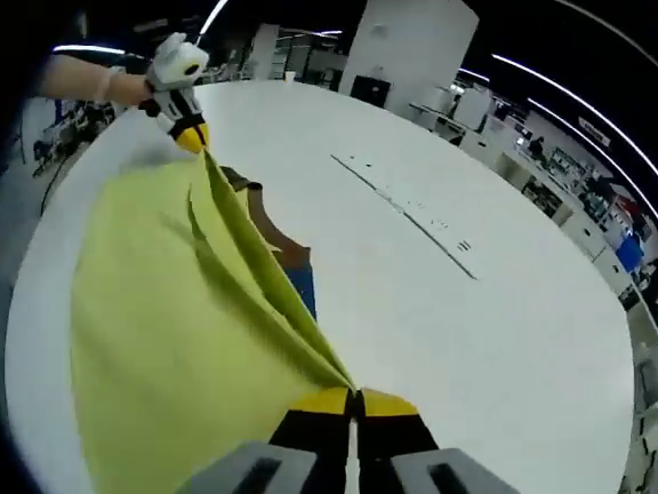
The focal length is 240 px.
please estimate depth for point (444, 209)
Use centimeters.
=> 32.2
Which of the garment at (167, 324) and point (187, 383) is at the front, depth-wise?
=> point (187, 383)
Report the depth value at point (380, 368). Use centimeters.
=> 13.9
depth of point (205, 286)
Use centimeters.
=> 15.6
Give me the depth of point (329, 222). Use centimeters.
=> 24.2
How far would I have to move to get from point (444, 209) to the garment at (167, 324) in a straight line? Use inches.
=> 13.8
